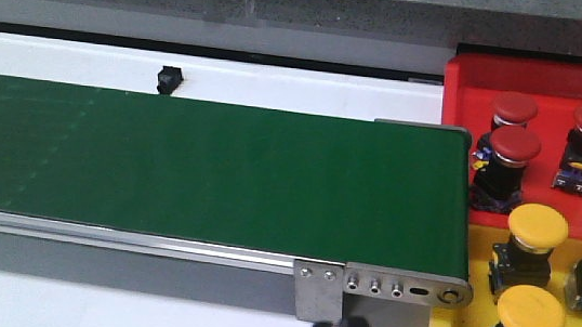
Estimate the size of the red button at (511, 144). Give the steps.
Real size ≈ 3.6 cm
Endpoints: (491, 144), (540, 144)
Size in pixels = 540 − 491 = 49 px
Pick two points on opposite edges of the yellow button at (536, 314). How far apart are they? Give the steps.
Real size ≈ 3.6 cm
Endpoints: (499, 314), (564, 314)
Size in pixels = 564 − 499 = 65 px
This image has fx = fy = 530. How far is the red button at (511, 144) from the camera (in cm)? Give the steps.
Distance = focal length × real size ÷ size in pixels = 530 × 3.6 ÷ 49 = 38.9 cm
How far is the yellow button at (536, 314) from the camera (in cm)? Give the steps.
Distance = focal length × real size ÷ size in pixels = 530 × 3.6 ÷ 65 = 29.4 cm
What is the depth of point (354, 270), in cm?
33.4
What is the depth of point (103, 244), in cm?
36.1
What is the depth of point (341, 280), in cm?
34.4
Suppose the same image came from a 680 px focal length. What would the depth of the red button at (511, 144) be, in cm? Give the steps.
Distance = focal length × real size ÷ size in pixels = 680 × 3.6 ÷ 49 = 50.0 cm
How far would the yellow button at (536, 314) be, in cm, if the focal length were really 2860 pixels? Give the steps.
Distance = focal length × real size ÷ size in pixels = 2860 × 3.6 ÷ 65 = 158.4 cm
